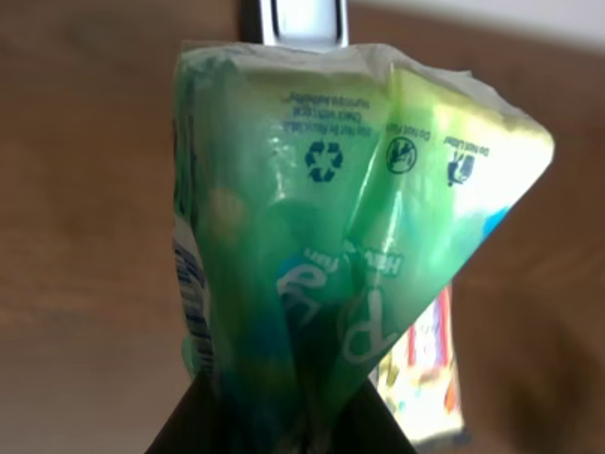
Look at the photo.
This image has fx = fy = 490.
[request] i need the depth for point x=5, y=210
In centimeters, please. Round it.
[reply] Roughly 36 cm from the viewpoint.
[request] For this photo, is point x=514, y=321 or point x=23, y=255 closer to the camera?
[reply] Closer: point x=23, y=255
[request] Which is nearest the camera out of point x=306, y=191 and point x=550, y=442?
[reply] It's point x=306, y=191.
